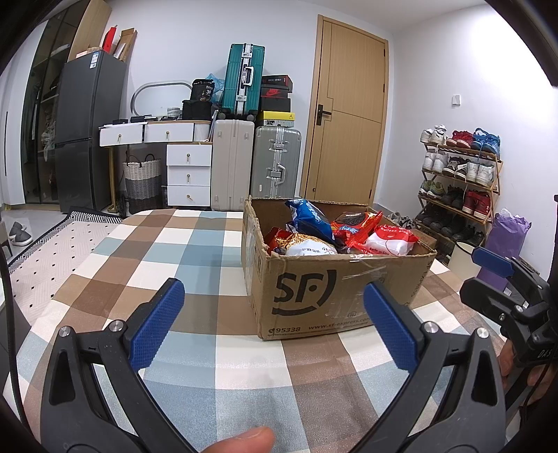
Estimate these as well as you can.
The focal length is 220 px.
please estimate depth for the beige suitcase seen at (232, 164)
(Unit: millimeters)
Approximately 1545 millimeters.
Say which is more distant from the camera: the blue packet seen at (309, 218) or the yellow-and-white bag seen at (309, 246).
The blue packet.
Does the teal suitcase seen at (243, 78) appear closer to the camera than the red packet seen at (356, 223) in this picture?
No.
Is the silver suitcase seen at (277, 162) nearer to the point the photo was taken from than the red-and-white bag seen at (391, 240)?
No.
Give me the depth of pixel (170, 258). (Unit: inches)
Approximately 12 inches.
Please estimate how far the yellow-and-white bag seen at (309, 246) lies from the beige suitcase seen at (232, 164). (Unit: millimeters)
Approximately 1446 millimeters.
